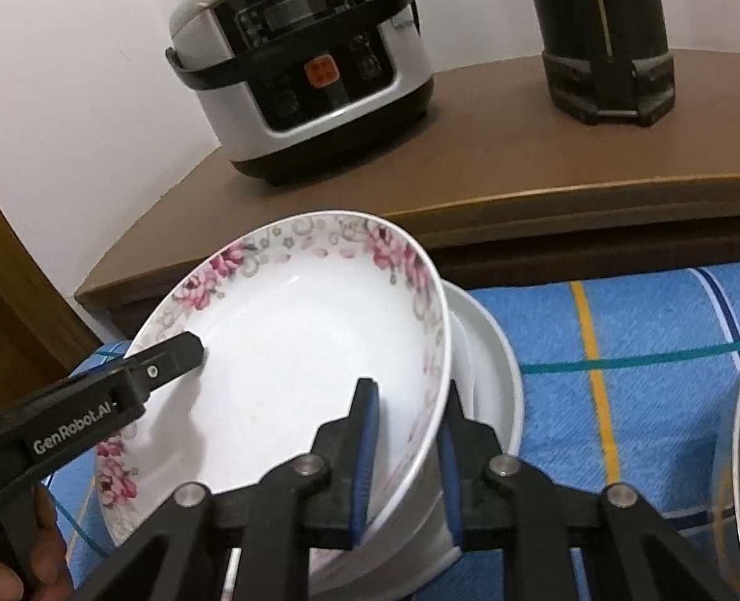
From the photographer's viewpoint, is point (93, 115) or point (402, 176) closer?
point (402, 176)

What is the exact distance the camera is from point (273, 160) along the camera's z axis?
290 millimetres

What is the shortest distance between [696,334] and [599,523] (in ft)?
0.458

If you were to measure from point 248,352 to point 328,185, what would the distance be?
160mm

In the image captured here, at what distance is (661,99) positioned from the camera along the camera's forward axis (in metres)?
0.195

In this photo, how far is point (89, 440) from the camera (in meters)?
0.094

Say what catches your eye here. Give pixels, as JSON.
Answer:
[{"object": "white bowl", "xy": [477, 380]}]

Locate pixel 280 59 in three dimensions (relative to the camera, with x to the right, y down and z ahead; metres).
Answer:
(-0.066, -0.169, 0.229)

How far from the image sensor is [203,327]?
19.6cm

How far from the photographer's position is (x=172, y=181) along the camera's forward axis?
554 millimetres

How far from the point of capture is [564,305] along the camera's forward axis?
0.603 feet

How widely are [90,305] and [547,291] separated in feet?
1.619

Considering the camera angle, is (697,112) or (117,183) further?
(117,183)

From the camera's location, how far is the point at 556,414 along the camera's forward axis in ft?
0.475

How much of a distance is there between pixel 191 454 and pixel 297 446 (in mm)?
57

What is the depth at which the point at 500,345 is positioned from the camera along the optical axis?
0.564 feet

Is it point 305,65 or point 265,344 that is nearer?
point 265,344

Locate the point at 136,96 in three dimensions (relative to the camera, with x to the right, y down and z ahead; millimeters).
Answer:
(-377, -317, 468)
